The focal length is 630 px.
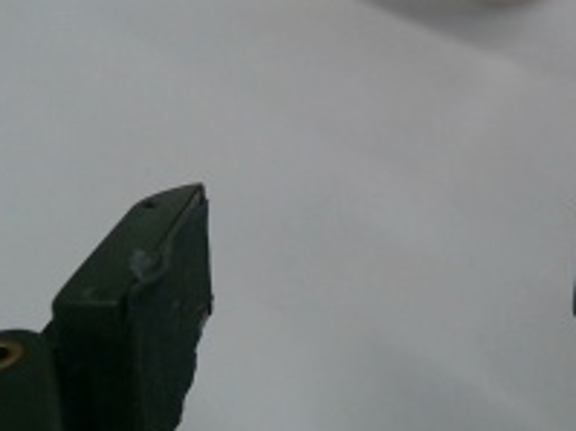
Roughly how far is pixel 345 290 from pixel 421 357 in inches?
1.18

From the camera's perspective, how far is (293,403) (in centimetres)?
17.4

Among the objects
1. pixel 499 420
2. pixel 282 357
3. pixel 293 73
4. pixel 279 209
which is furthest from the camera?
pixel 293 73

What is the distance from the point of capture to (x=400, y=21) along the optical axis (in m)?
0.234

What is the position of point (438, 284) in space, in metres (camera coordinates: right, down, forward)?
(0.043, 0.020, 0.177)

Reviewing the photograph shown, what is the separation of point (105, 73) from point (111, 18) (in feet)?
0.110

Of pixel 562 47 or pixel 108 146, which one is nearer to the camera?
pixel 562 47

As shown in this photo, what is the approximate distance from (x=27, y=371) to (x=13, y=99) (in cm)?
22.6

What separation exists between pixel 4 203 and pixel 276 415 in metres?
0.133

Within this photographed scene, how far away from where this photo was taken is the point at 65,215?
0.751ft

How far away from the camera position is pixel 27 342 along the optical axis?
71 mm

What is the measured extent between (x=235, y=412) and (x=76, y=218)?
0.094 m

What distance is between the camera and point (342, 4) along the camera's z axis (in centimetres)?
24.8

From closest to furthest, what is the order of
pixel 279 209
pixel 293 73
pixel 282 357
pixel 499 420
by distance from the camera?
1. pixel 499 420
2. pixel 282 357
3. pixel 279 209
4. pixel 293 73

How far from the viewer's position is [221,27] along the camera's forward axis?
26.0 centimetres

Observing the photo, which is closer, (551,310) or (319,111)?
(551,310)

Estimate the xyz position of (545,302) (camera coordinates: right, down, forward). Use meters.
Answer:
(0.070, 0.024, 0.166)

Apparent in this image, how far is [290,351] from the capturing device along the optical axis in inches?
7.16

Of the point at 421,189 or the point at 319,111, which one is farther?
the point at 319,111

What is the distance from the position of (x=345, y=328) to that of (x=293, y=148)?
6.8 centimetres

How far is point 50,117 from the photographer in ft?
0.841

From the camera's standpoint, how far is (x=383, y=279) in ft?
0.599

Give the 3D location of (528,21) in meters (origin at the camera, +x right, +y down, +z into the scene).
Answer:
(0.087, -0.070, 0.219)
